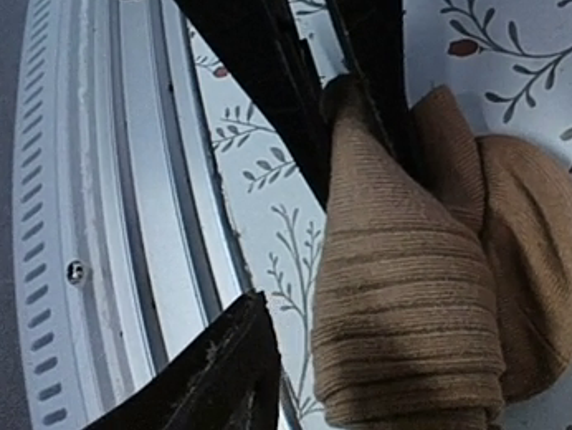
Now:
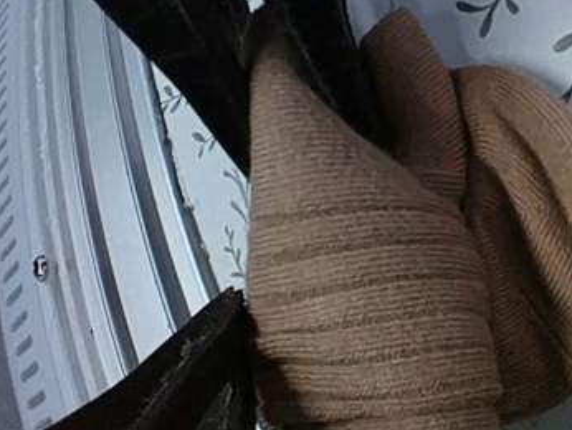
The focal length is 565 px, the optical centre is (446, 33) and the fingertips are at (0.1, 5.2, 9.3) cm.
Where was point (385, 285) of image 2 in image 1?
[428, 282]
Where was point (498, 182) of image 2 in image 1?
[507, 222]
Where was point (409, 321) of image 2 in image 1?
[444, 308]
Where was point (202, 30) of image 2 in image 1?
[303, 94]
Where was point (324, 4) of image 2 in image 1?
[393, 82]
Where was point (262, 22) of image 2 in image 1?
[340, 89]
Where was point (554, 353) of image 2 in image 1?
[543, 350]
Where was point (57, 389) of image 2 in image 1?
[76, 383]
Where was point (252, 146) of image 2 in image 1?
[332, 180]
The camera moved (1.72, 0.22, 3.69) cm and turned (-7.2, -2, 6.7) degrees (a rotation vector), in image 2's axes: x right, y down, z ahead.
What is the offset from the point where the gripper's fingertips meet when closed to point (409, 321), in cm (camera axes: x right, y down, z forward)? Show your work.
In image 1: (444, 308)
Lens distortion: too large to triangulate
Depth ≈ 7.4 cm
Right of the camera ≈ -0.5 cm
Down from the camera ≈ 4.2 cm
From the fingertips = (right, down, depth) - fingertips = (-0.5, 4.2, 7.4) - (0.1, 5.2, 9.3) = (-0.6, -1.0, -1.9) cm
Between the fingers? maybe
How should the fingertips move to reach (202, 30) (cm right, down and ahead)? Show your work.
In image 1: (303, 94)
Lens distortion: too large to triangulate
Depth ≈ 8.8 cm
Right of the camera ≈ -4.0 cm
Down from the camera ≈ 0.0 cm
From the fingertips = (right, down, depth) - fingertips = (-4.0, 0.0, 8.8) - (0.1, 5.2, 9.3) = (-4.1, -5.2, -0.5) cm
Between the fingers? no
